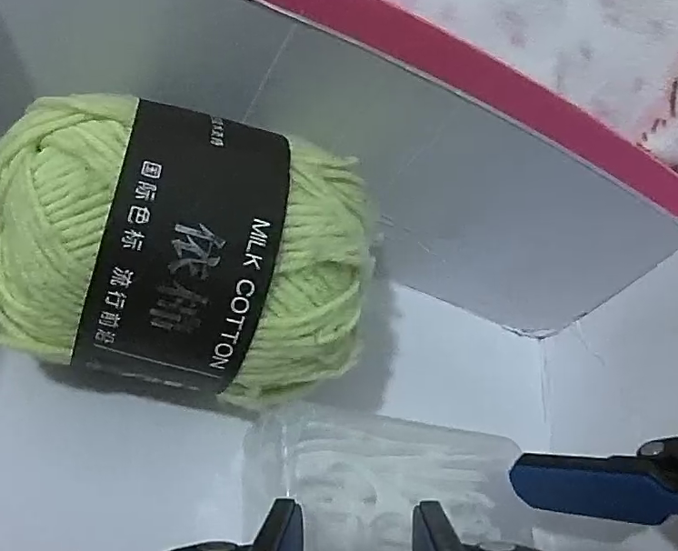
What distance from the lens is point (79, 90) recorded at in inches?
7.93

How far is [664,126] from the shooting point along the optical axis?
0.810ft

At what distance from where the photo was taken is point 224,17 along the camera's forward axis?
0.18 metres

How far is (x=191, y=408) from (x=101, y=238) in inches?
2.89

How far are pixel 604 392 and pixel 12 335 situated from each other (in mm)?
208

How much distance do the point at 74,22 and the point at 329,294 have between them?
0.11 meters

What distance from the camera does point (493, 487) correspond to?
197mm

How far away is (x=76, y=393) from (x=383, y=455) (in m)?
0.09

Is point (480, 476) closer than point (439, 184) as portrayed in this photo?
Yes

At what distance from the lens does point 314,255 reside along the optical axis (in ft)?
0.57

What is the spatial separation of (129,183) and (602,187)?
151 millimetres

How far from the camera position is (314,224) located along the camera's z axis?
0.18 m

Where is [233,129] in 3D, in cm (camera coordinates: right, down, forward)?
(-2.8, -4.0, 17.9)

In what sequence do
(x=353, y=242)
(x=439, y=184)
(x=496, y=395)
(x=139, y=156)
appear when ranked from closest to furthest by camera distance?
(x=139, y=156) < (x=353, y=242) < (x=439, y=184) < (x=496, y=395)

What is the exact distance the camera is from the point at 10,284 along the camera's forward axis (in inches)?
6.08

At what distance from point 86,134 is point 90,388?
0.259 feet

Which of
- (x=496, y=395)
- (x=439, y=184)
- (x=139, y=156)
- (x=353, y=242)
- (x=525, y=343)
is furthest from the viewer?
(x=525, y=343)

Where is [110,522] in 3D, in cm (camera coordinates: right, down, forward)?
(-6.5, 6.8, 17.4)

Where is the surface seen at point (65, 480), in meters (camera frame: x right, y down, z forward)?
(-0.078, 0.056, 0.174)

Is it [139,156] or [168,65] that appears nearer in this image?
[139,156]

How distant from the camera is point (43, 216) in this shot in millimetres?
148

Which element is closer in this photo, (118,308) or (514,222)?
(118,308)

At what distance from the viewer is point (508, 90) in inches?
7.56
